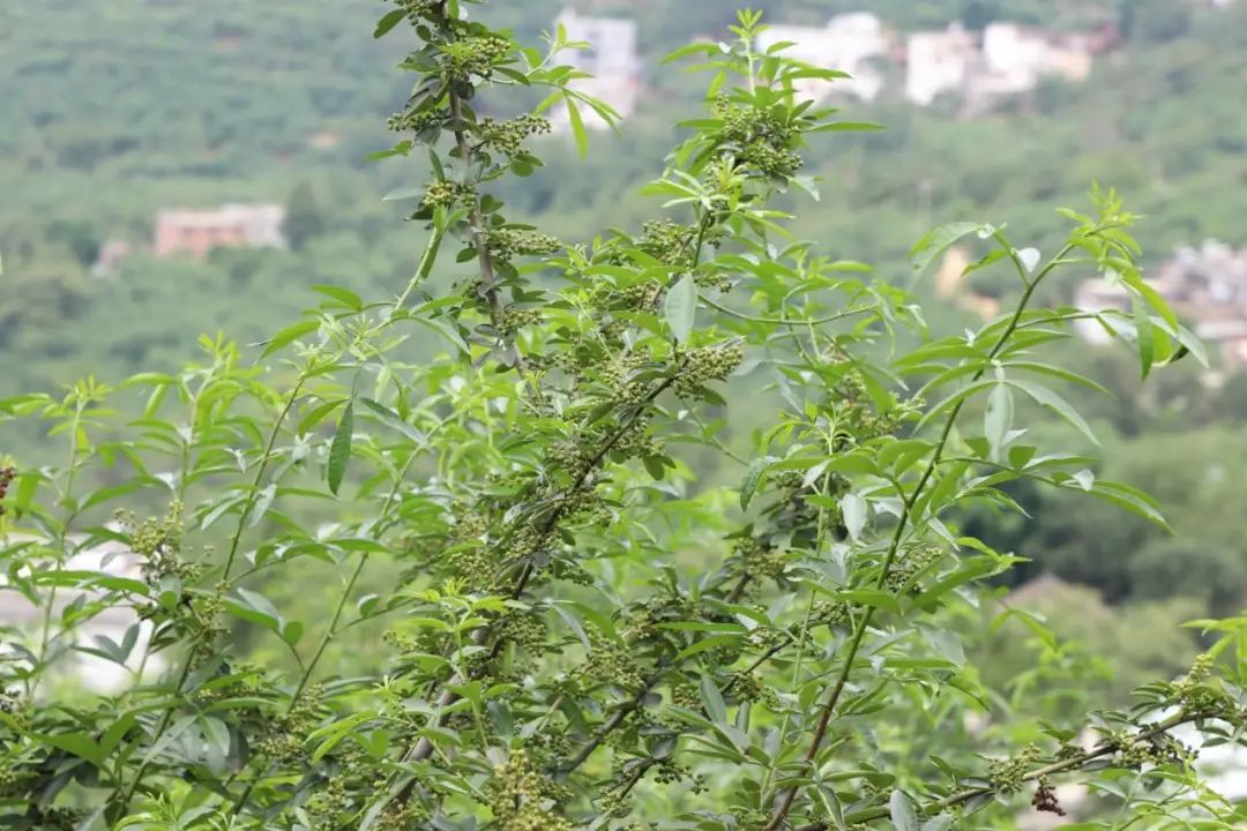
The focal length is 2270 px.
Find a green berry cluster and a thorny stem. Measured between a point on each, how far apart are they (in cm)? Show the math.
Green berry cluster: pixel (759, 139), depth ≈ 163.2 cm
Thorny stem: pixel (226, 577), depth ≈ 164.3 cm
Gap in the image plane ≈ 49.8 cm
Depth gap = 164.3 − 163.2 = 1.1 cm
Total distance = √(gap in the image plane² + depth gap²) = √(49.8² + 1.1²) = 49.8 cm
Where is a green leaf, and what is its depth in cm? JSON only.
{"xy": [1055, 405], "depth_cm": 127.3}
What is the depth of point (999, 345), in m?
1.312
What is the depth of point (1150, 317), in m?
1.268
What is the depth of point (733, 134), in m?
1.623
